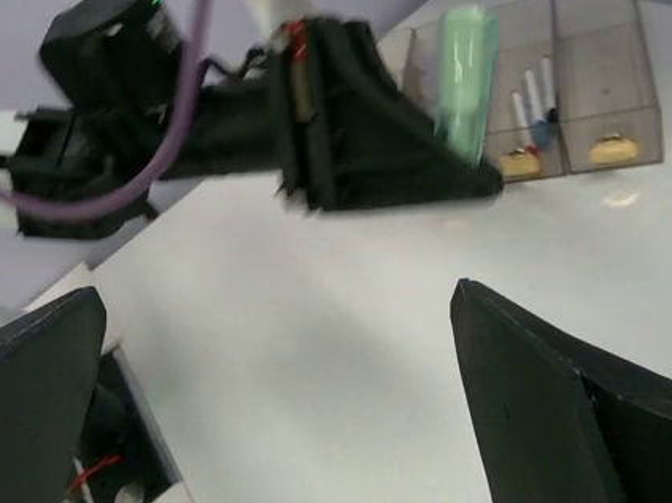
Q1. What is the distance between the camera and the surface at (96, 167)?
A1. The depth is 352 mm.

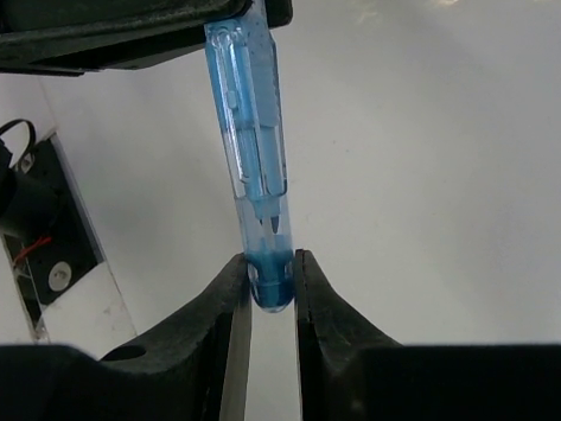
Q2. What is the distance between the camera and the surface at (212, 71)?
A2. The depth is 122 mm.

